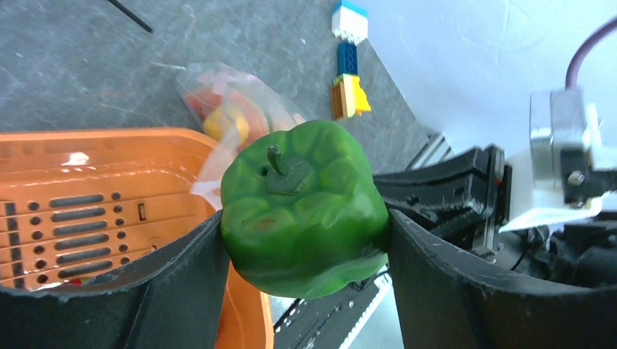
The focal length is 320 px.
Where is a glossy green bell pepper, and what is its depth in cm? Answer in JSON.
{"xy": [302, 211], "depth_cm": 11.3}
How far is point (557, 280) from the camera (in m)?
0.20
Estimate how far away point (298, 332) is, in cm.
49.9
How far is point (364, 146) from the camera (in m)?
0.62
